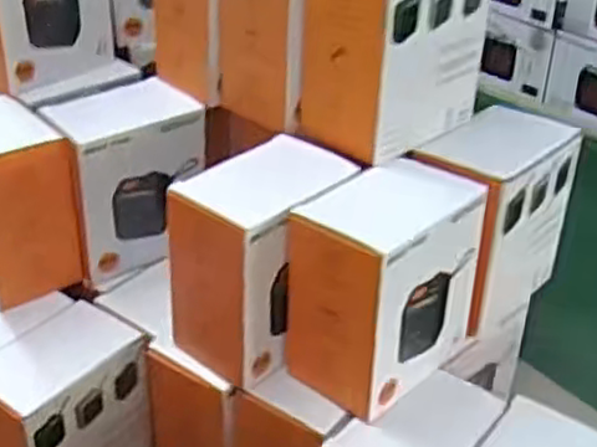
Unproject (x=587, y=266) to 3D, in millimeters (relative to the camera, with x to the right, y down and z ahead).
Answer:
(337, 50, 1009)

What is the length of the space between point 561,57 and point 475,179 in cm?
61.7

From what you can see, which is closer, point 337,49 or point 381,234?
point 381,234

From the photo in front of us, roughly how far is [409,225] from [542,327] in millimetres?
654

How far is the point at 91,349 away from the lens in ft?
1.661

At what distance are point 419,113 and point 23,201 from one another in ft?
0.827

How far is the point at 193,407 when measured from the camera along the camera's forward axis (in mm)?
514

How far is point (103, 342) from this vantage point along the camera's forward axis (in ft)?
1.676

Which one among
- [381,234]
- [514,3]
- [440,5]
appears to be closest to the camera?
[381,234]

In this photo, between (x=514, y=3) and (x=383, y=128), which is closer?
(x=383, y=128)

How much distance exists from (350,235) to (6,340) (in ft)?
0.793

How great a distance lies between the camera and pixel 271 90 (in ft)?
1.725

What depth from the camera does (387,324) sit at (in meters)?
0.436

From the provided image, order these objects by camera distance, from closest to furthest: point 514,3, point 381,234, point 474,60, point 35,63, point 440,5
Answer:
point 381,234, point 440,5, point 474,60, point 35,63, point 514,3

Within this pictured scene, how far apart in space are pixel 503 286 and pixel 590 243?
0.520 metres

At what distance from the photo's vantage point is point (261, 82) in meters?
0.528

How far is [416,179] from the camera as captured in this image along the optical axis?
48.0cm

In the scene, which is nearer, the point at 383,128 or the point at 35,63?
the point at 383,128

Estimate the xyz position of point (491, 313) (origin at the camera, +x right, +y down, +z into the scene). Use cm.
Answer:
(12.1, 5.7, 53.8)

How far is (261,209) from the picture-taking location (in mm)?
443

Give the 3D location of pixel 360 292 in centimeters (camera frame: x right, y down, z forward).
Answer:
(3.1, 3.5, 42.6)

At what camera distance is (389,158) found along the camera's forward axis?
49.3cm

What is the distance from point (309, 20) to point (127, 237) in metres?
0.196
